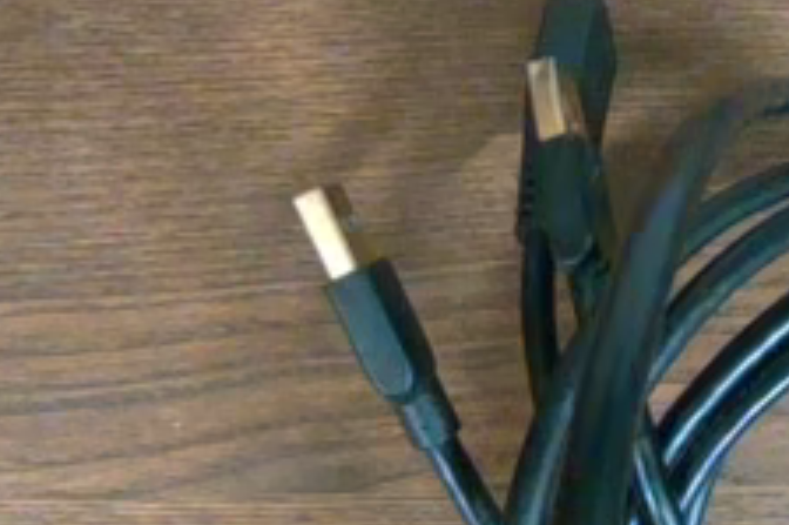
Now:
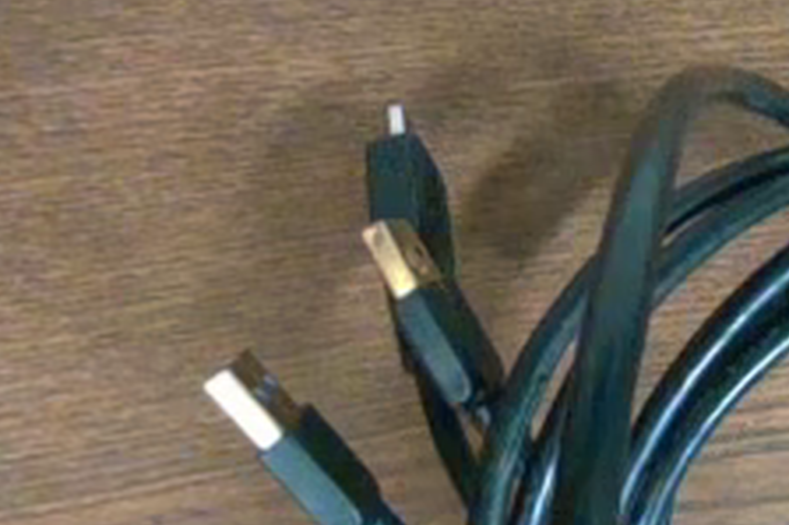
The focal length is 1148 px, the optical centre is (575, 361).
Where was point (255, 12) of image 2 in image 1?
out of view
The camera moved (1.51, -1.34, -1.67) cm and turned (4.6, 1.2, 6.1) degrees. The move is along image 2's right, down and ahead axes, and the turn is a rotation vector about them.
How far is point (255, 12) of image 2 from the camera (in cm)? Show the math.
Same point in image 1: out of view, so can't triangulate
Depth ≈ 23.1 cm
